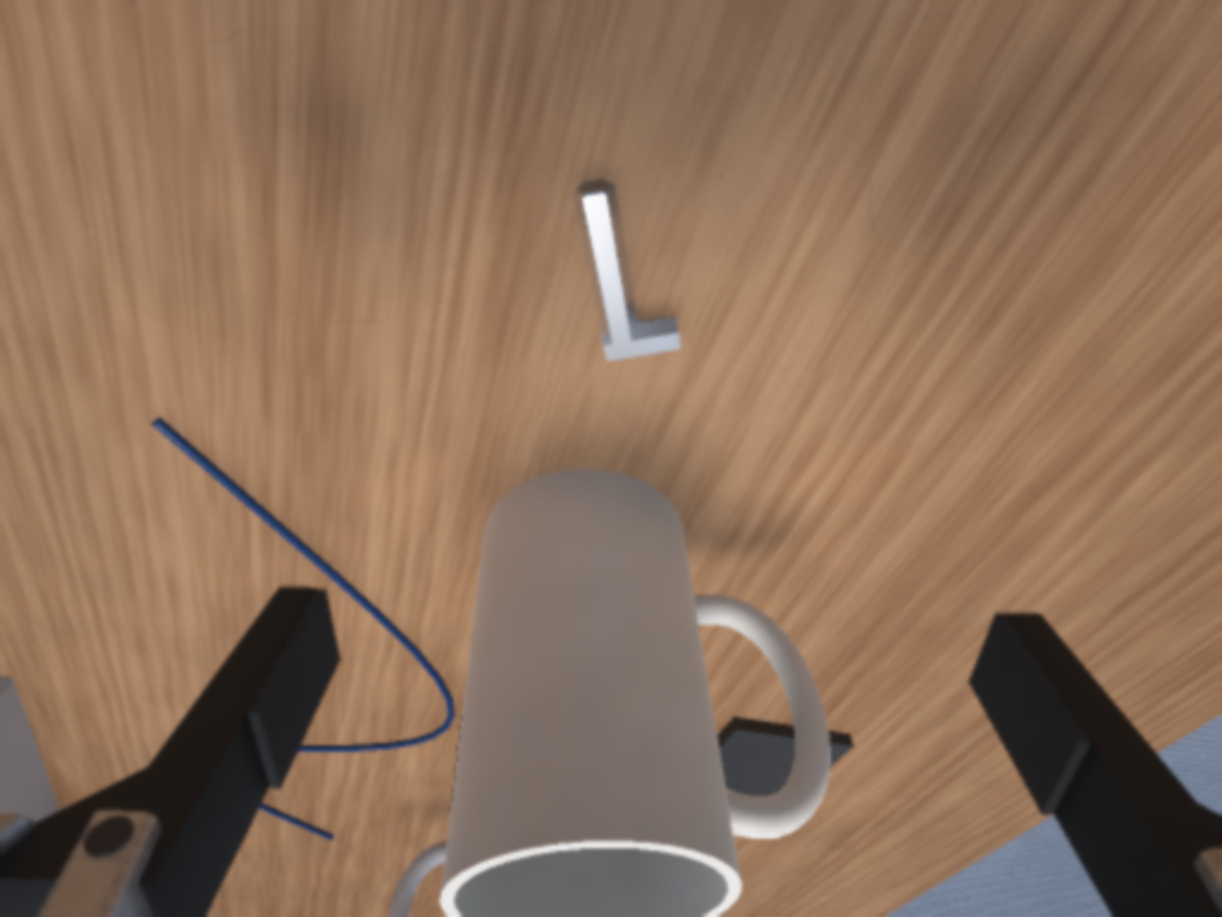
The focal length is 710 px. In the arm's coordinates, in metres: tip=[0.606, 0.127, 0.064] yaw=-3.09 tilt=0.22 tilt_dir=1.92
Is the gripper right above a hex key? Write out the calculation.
Hex key: pixel (616, 278)
Spot straight below the gripper: (625, 340)
Offset right in the image ≈ -0.003 m
Offset up in the image ≈ 0.018 m
Image right, in the arm's axes = (cos(yaw), sin(yaw)) = (cos(-3.09), sin(-3.09)) = (-0.999, -0.052)
Image up, in the arm's axes = (-sin(yaw), cos(yaw)) = (0.052, -0.999)
Move = offset right × image right + offset up × image up = -0.003 × (-0.999, -0.052) + 0.018 × (0.052, -0.999) = (0.004, -0.018) m
New position = tip + move = (0.606, 0.127) + (0.004, -0.018) = (0.610, 0.109) m
Length of the move = √(0.004² + (-0.018)²) = 0.018 m
Lined up (within 0.02 m)? 0.018 < 0.02, so yes
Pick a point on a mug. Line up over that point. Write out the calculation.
Mug: pixel (605, 717)
Spot straight below the gripper: (625, 340)
Offset right in the image ≈ -0.007 m
Offset up in the image ≈ -0.054 m
Image right, in the arm's axes = (cos(yaw), sin(yaw)) = (cos(-3.09), sin(-3.09)) = (-0.999, -0.052)
Image up, in the arm's axes = (-sin(yaw), cos(yaw)) = (0.052, -0.999)
Move = offset right × image right + offset up × image up = -0.007 × (-0.999, -0.052) + (-0.054) × (0.052, -0.999) = (0.004, 0.054) m
New position = tip + move = (0.606, 0.127) + (0.004, 0.054) = (0.610, 0.181) m
Length of the move = √(0.004² + 0.054²) = 0.054 m
Lined up before the move (within 0.02 m)? 0.054 ≥ 0.02, so no
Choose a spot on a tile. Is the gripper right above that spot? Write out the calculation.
Tile: pixel (764, 755)
Spot straight below the gripper: (625, 340)
Offset right in the image ≈ 0.081 m
Offset up in the image ≈ -0.242 m
Image right, in the arm's axes = (cos(yaw), sin(yaw)) = (cos(-3.09), sin(-3.09)) = (-0.999, -0.052)
Image up, in the arm's axes = (-sin(yaw), cos(yaw)) = (0.052, -0.999)
Move = offset right × image right + offset up × image up = 0.081 × (-0.999, -0.052) + (-0.242) × (0.052, -0.999) = (-0.094, 0.238) m
New position = tip + move = (0.606, 0.127) + (-0.094, 0.238) = (0.512, 0.365) m
Length of the move = √((-0.094)² + 0.238²) = 0.256 m
Lined up (within 0.02 m)? 0.256 ≥ 0.02, so no
